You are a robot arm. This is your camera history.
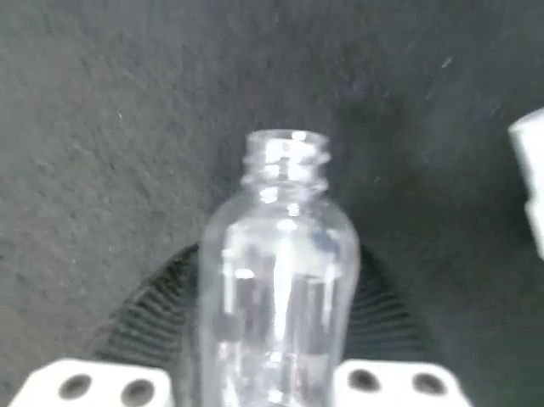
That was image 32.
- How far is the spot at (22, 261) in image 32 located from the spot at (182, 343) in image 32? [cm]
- 9.9 centimeters.
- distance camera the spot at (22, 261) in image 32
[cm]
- 15.2 centimeters.
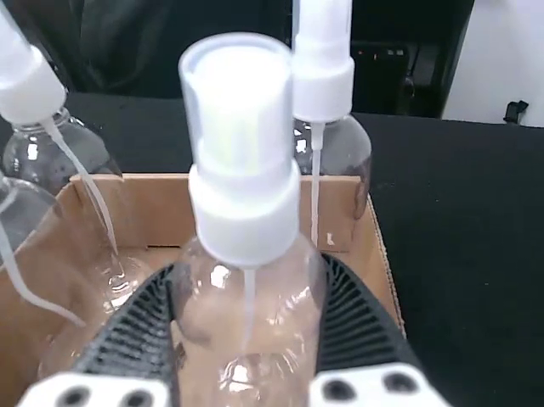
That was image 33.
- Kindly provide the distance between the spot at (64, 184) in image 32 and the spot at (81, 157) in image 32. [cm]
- 1.3 centimeters.
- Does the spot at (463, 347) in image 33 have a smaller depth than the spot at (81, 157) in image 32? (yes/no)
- No.
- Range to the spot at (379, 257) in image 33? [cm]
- 15.7 centimeters.
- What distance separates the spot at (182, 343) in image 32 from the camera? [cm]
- 9.0 centimeters.
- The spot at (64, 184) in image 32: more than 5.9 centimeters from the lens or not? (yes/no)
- Yes.
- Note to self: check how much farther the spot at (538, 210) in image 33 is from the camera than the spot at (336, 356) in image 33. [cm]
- 15.1 centimeters.
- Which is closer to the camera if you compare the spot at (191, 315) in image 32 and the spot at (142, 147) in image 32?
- The spot at (191, 315) in image 32.
